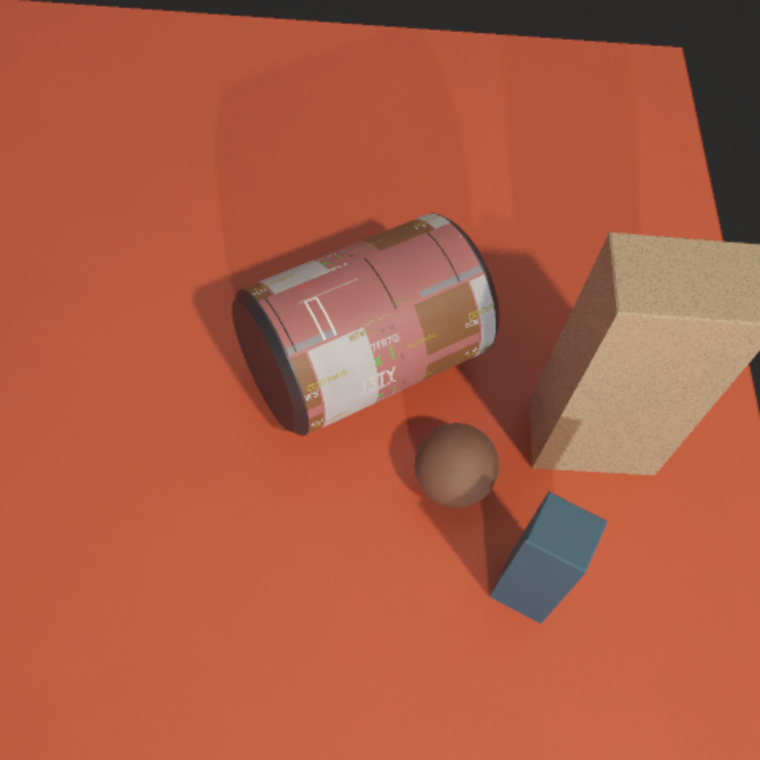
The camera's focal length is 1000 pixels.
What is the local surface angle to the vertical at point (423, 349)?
About 27°
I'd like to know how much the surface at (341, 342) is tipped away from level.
About 33°
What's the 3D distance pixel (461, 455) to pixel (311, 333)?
About 87 millimetres
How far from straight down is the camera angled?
About 29°
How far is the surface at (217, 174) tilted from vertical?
About 90°
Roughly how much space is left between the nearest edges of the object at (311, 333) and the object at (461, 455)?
About 24 millimetres
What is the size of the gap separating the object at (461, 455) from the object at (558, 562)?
About 25 millimetres
